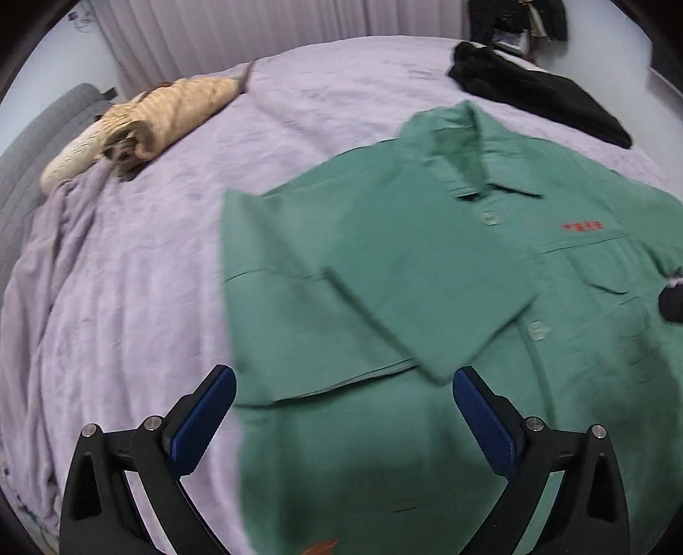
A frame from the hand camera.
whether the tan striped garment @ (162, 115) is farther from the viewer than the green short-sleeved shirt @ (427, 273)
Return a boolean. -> True
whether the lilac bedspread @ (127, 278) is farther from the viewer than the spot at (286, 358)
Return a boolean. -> True
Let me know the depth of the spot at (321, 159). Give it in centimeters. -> Looks like 30.1 centimeters.
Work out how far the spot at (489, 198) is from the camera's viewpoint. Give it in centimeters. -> It's about 23.5 centimeters away.
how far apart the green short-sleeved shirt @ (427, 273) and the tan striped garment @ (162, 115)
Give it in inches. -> It comes to 26.0 inches.
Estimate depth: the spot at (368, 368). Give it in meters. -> It's about 0.175 meters away.
